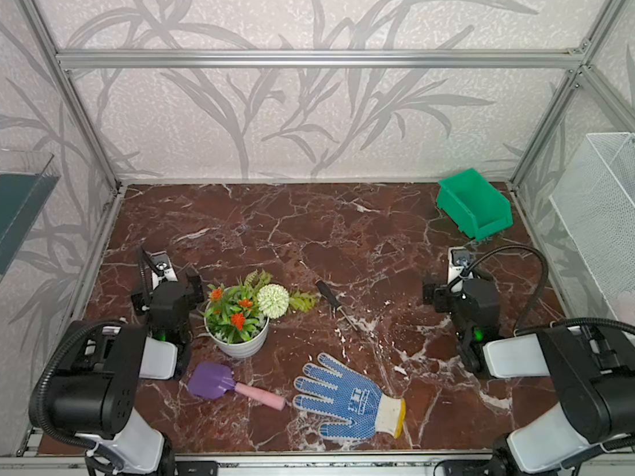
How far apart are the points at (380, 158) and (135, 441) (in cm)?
92.8
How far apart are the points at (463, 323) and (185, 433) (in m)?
0.565
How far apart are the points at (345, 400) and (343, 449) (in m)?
0.088
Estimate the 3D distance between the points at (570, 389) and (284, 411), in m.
0.516
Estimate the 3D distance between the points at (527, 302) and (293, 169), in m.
0.699
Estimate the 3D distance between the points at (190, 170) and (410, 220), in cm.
64.5
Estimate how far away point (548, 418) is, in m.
0.563
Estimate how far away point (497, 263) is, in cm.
106.2
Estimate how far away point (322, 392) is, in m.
0.851
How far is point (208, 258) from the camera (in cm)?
107.0
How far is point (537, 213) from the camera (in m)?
1.203
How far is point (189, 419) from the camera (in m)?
0.828
